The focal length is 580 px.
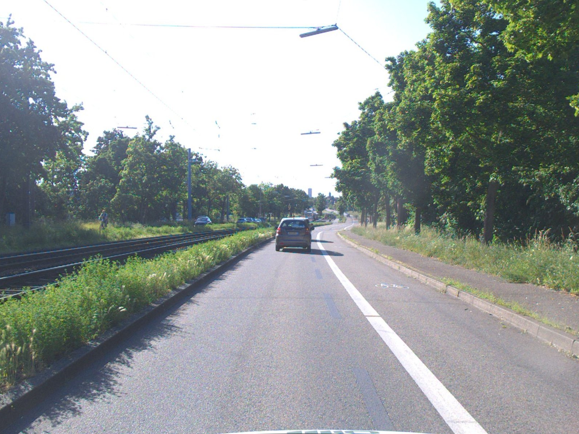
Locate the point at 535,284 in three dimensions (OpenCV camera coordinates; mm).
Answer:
(5333, 1405, 12588)

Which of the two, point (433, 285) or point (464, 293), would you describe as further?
point (433, 285)

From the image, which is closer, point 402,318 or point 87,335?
point 87,335

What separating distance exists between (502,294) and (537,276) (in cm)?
232

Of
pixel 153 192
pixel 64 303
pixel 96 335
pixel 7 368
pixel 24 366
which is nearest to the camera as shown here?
pixel 7 368

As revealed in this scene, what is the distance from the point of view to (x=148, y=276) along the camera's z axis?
8.82m

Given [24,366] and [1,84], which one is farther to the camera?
[1,84]

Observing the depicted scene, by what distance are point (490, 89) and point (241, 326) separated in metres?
12.4

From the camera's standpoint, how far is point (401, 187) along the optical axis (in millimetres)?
29992

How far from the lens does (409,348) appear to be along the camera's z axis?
22.8 feet

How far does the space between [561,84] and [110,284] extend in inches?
574

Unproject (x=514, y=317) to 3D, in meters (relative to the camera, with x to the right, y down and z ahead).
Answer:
(3.54, 1.50, 9.13)

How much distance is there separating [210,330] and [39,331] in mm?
2807

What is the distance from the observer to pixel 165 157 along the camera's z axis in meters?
63.3

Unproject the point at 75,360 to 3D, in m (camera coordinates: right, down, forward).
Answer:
(-2.07, 1.32, 5.69)

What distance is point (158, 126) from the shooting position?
64354mm

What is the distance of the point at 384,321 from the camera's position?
8751mm

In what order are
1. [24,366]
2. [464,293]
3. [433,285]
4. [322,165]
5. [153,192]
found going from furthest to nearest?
[322,165]
[153,192]
[433,285]
[464,293]
[24,366]

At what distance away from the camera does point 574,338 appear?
7.23m

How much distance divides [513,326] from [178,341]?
4983 millimetres

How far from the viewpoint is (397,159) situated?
30348 millimetres

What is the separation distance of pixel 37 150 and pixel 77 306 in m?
27.3

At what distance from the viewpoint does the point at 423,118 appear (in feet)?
64.0
